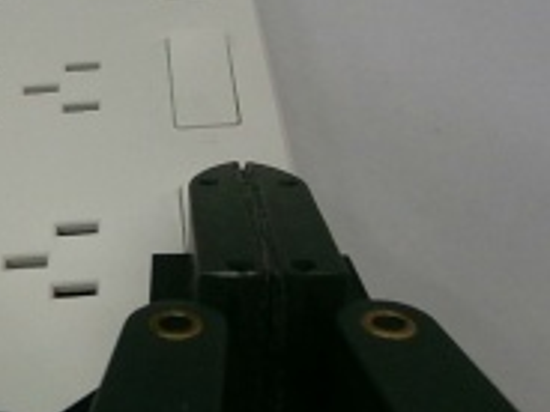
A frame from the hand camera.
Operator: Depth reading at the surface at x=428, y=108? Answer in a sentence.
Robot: The surface at x=428, y=108 has a depth from the camera of 17 centimetres.
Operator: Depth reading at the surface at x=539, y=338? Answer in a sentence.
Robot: The distance from the camera to the surface at x=539, y=338 comes out to 14 centimetres.
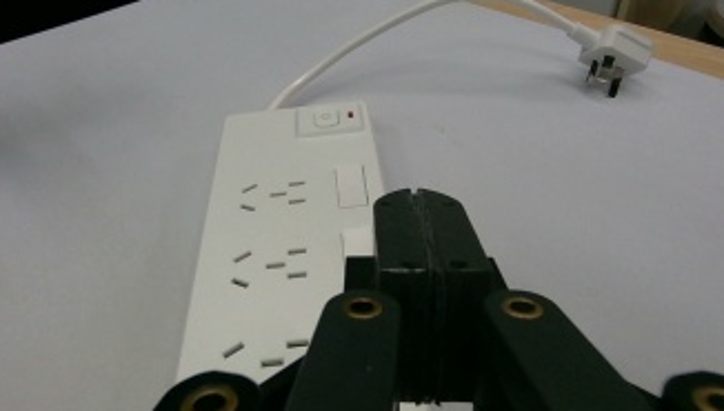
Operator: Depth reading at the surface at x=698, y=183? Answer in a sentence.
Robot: The surface at x=698, y=183 has a depth from the camera of 25 centimetres.
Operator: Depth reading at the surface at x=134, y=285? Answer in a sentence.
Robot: The distance from the camera to the surface at x=134, y=285 comes out to 23 centimetres.
